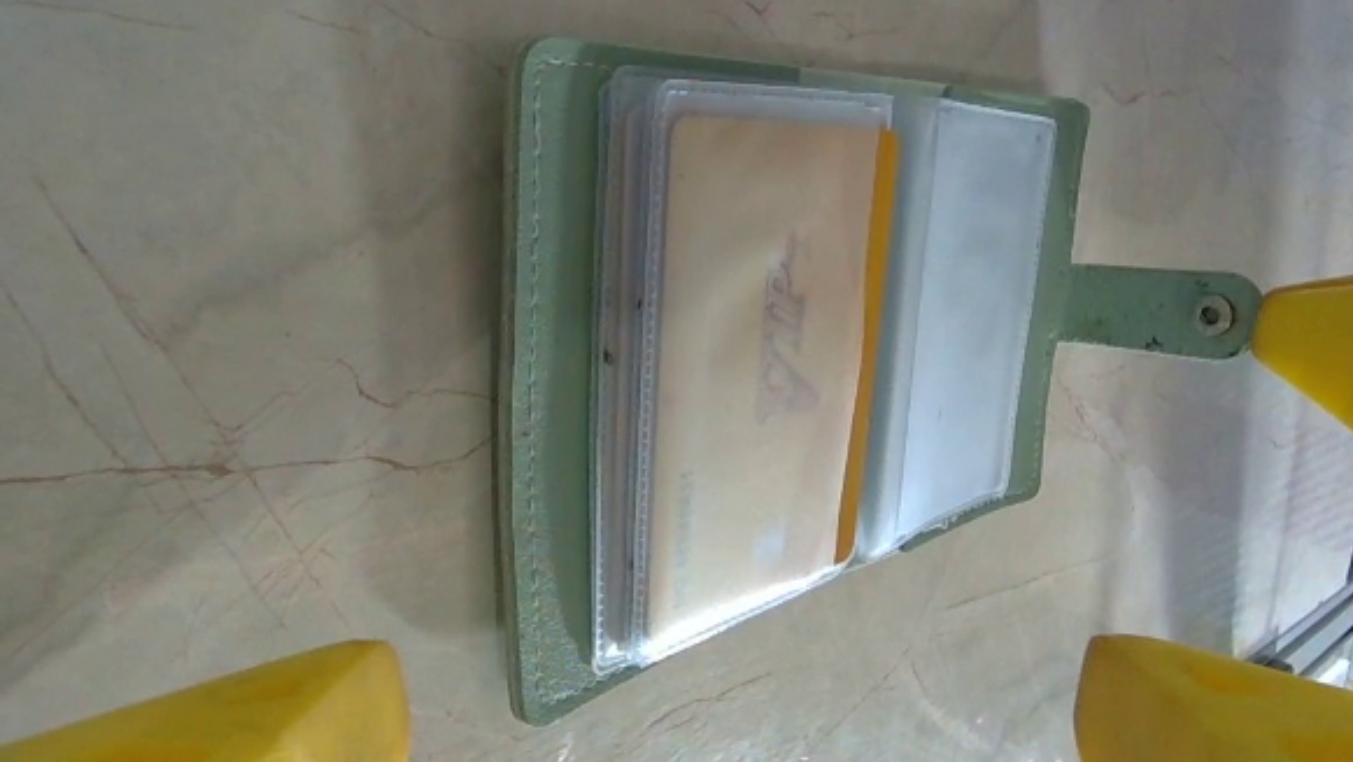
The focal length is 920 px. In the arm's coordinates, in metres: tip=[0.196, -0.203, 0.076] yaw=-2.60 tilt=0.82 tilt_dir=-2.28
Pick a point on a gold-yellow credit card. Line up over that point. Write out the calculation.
Gold-yellow credit card: pixel (758, 364)
Where the gripper would land: (444, 520)
Gap right in the picture: about 0.051 m
Gap up in the picture: about 0.016 m
Picture right, in the arm's axes = (cos(yaw), sin(yaw)) = (cos(-2.60), sin(-2.60)) = (-0.857, -0.516)
Picture up, in the arm's axes = (-sin(yaw), cos(yaw)) = (0.516, -0.857)
Move = gap right * picture right + gap up * picture up = 0.051 * (-0.857, -0.516) + 0.016 * (0.516, -0.857) = (-0.035, -0.040) m
Goal = tip + move = (0.196, -0.203) + (-0.035, -0.040) = (0.161, -0.243) m
Length of the move = sqrt((-0.035)^2 + (-0.040)^2) = 0.053 m
Lined up already (within 0.02 m)? 0.053 >= 0.02, so no
